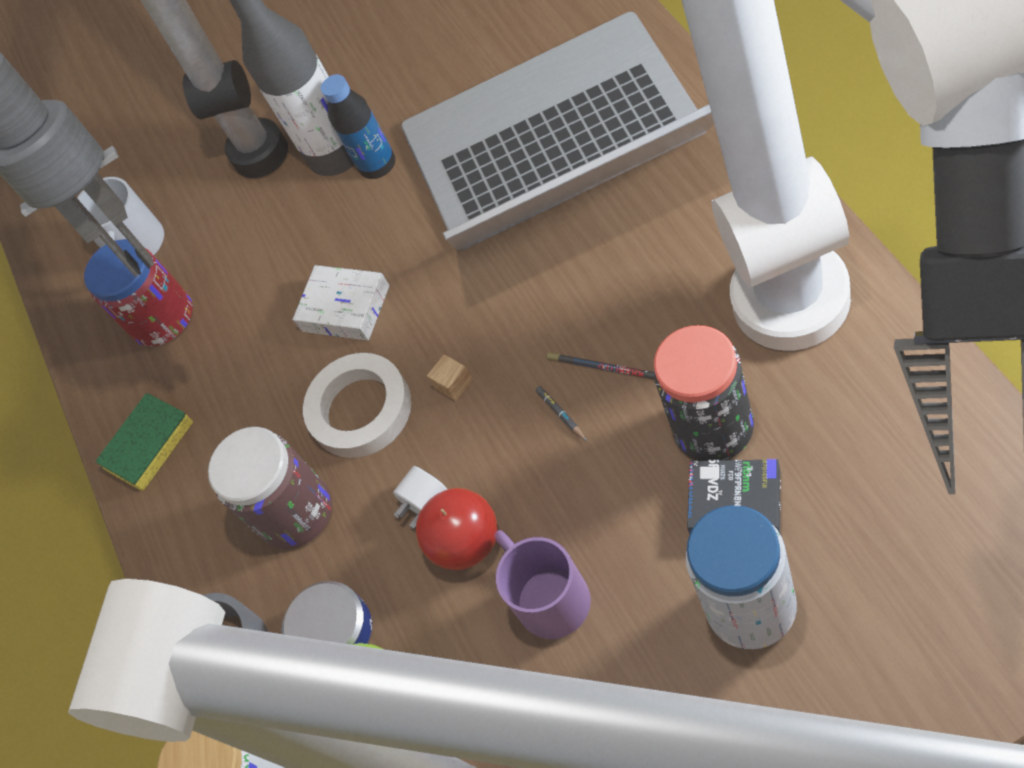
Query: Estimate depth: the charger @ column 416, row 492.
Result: 1.3 metres from the camera.
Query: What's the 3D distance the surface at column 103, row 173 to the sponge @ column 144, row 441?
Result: Around 0.4 metres.
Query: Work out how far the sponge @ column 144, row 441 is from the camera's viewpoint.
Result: About 1.5 metres.
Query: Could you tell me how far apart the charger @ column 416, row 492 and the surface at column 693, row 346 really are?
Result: Looks like 0.3 metres.
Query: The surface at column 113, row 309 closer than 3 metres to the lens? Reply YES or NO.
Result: YES
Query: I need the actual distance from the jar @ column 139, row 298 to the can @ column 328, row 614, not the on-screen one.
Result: Estimated: 0.4 metres.
